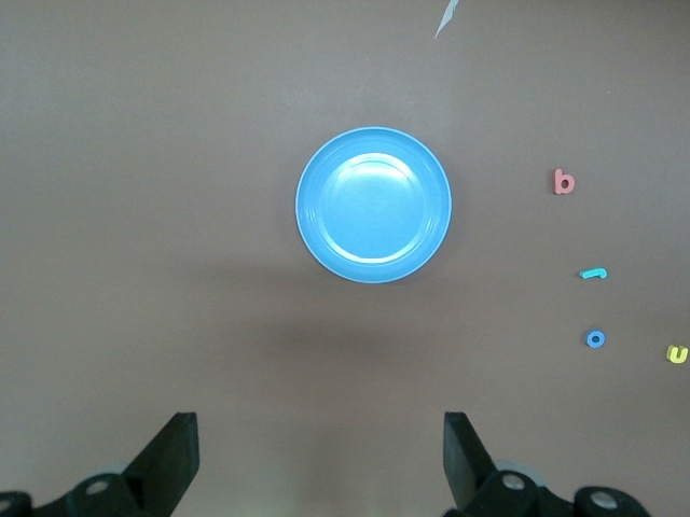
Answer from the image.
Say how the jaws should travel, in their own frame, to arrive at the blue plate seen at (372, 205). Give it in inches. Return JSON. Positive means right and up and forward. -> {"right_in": 1.6, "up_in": 4.1, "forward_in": 15.5}
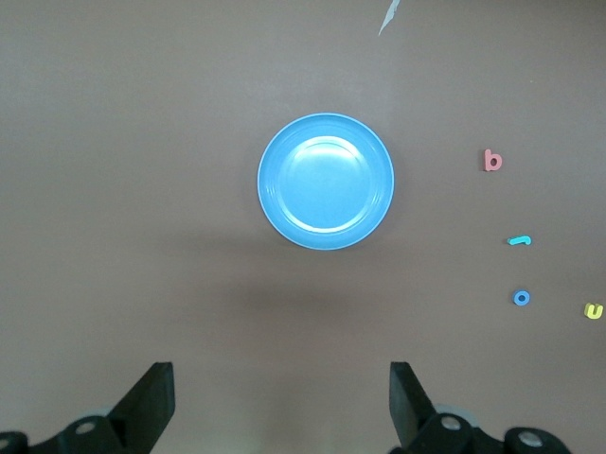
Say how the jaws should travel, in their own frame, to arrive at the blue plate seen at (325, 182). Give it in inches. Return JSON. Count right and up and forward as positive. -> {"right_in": 1.5, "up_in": 4.0, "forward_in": 15.5}
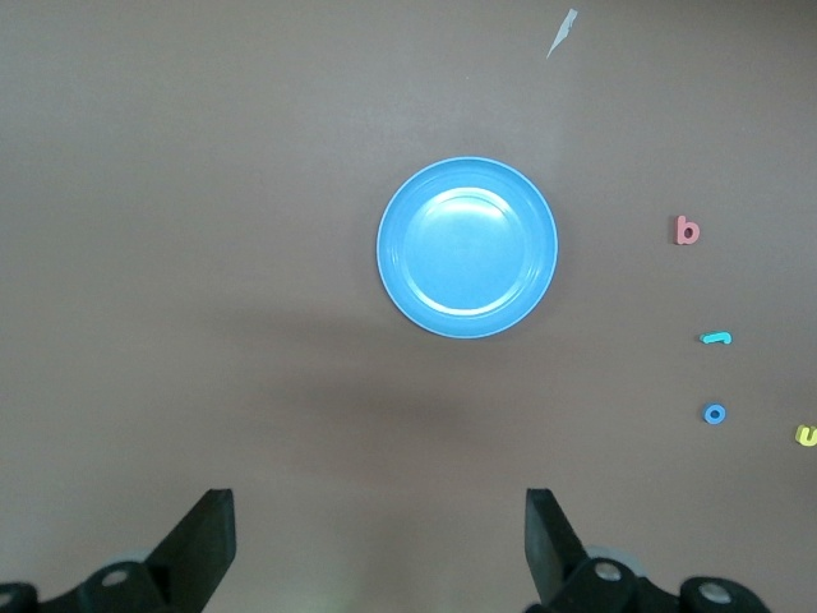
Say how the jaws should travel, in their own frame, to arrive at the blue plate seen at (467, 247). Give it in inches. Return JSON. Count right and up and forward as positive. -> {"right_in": 2.8, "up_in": 3.9, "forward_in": 15.9}
